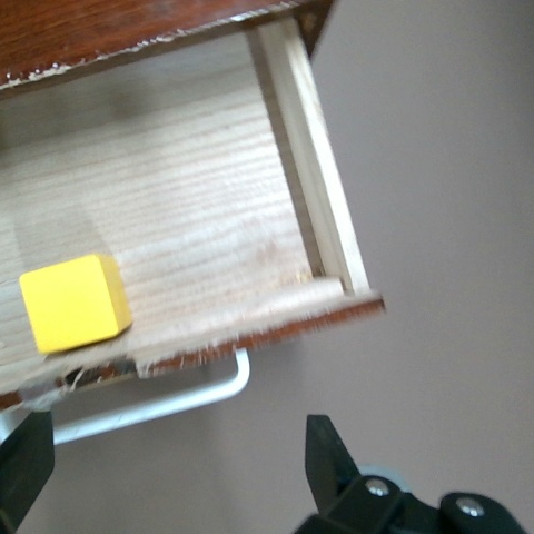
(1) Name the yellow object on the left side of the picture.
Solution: A yellow block
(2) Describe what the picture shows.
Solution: An open wooden drawer with a metal handle holds a yellow block, with black gripper parts visible at the bottom edge.
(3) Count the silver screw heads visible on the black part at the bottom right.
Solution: Two
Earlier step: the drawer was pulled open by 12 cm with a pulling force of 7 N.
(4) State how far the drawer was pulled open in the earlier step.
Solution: 12 cm
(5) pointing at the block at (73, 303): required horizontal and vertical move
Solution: 6.8 cm left / 3.0 cm up
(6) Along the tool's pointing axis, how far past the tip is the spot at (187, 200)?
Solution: 15.0 cm
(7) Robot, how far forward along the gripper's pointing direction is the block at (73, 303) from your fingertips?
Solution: 9.1 cm
